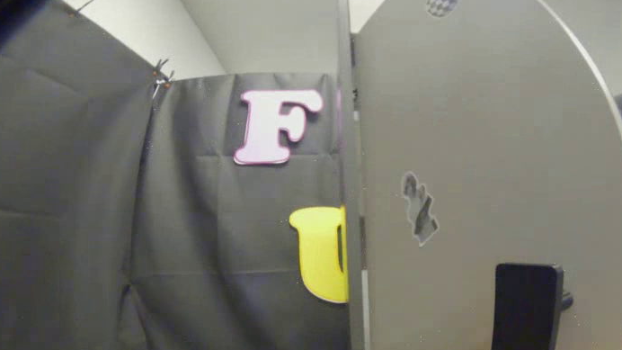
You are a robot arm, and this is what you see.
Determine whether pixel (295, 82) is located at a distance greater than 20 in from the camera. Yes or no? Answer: Yes
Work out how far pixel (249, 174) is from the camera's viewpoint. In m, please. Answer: 0.955 m
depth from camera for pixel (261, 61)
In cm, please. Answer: 287.5 cm
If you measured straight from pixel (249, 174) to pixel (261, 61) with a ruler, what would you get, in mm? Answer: 2404 mm
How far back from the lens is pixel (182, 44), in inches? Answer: 76.2 in
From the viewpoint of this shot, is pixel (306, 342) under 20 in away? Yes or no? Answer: No
